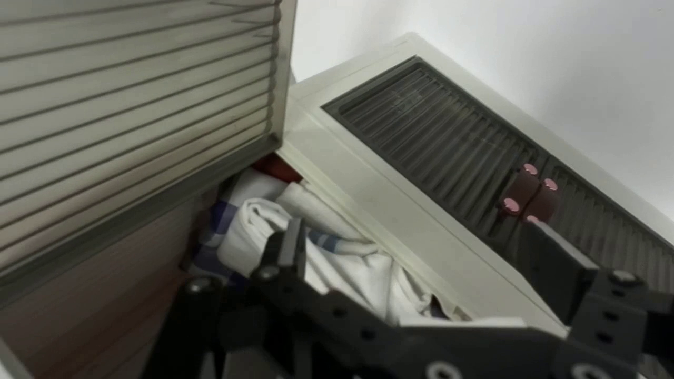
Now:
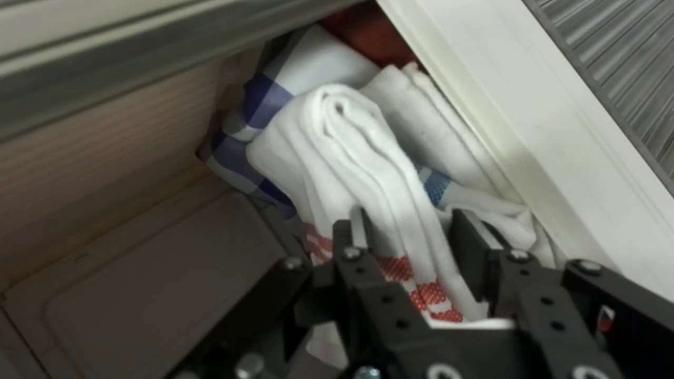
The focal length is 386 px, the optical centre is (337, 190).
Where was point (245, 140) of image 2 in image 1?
[215, 246]
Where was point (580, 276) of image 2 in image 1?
on the gripper
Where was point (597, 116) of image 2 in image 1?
[412, 188]
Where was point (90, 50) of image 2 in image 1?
[141, 203]
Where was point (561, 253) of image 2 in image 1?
[401, 265]
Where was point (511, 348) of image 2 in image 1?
on the gripper
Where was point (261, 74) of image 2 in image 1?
[220, 200]
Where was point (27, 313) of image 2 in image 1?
out of view
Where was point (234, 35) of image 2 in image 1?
[202, 184]
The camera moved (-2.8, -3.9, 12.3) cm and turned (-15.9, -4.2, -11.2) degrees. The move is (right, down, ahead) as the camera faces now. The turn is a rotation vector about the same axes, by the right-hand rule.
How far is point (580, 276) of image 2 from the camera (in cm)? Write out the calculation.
In image 1: it moves with the camera, so can't triangulate
Estimated depth ~ 11.4 cm
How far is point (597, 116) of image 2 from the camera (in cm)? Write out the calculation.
In image 1: (412, 188)
Lens distortion: small
With the camera's turn undone = (412, 188) rotated by (15.9, 4.2, 11.2) degrees = (455, 96)
Parallax in x = 455 - 597 = -142 px
Pixels from centre = 455 - 337 = 118 px
Depth = (focal length * move right - pixels from centre * move ahead) / parallax = (386 * (-2.8) - 118 * 12.3) / (-142) = (-1080.8 - 1451.4) / (-142) = -2532.2 / (-142) = 17.8 cm
